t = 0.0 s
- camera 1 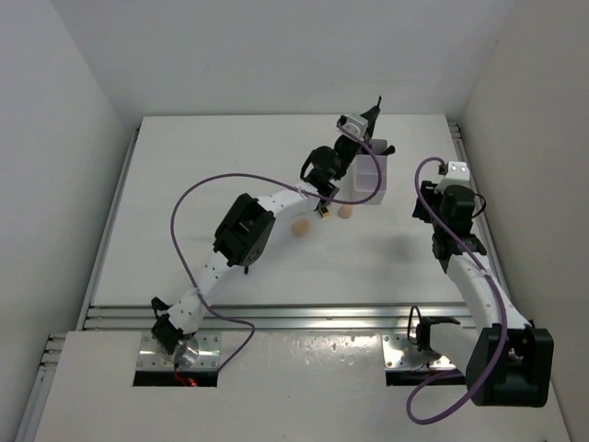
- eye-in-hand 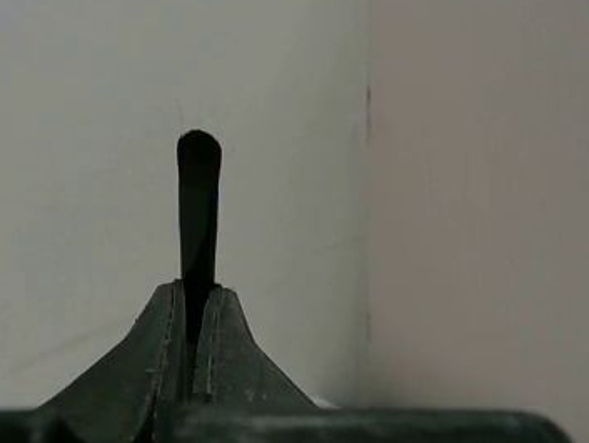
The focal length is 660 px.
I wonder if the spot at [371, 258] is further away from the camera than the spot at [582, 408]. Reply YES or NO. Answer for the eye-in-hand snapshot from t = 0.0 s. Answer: YES
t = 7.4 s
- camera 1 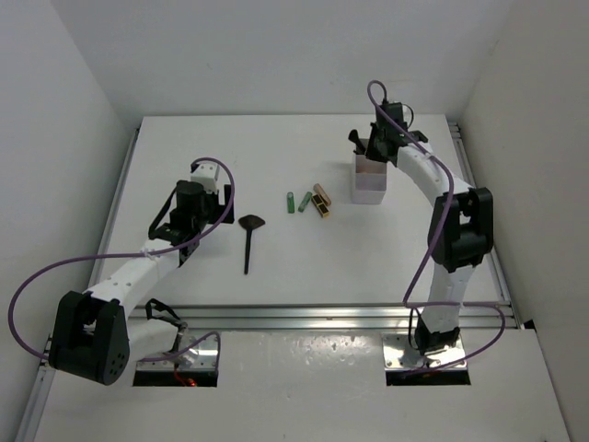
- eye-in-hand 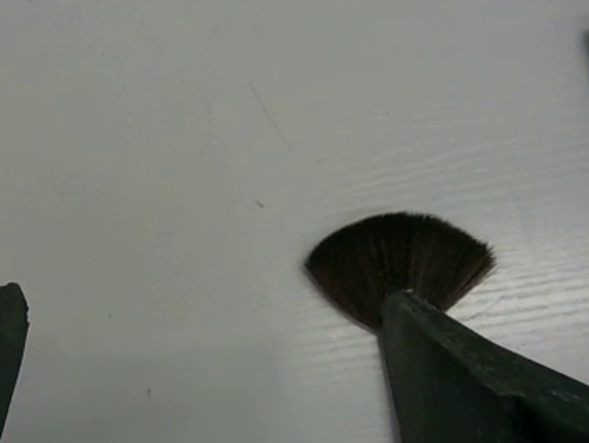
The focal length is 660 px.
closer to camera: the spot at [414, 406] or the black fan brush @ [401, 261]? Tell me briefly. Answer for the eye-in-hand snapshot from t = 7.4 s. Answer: The spot at [414, 406].
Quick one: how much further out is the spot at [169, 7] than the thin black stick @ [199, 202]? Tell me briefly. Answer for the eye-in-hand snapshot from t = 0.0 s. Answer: About 31.4 centimeters further away.
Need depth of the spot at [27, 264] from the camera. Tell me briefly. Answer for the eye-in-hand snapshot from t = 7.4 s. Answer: 27.5 centimeters or so.
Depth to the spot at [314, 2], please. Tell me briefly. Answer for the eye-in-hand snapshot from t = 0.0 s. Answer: About 54.4 centimeters from the camera.
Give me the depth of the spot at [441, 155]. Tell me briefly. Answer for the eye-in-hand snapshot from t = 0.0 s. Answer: Somewhere near 56.7 centimeters.
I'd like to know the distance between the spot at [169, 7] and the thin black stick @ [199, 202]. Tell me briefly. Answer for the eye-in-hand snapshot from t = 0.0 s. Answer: Somewhere around 35.3 centimeters.
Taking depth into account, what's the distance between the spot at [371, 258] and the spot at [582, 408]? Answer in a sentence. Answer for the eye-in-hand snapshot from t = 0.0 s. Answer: It comes to 22.1 centimeters.
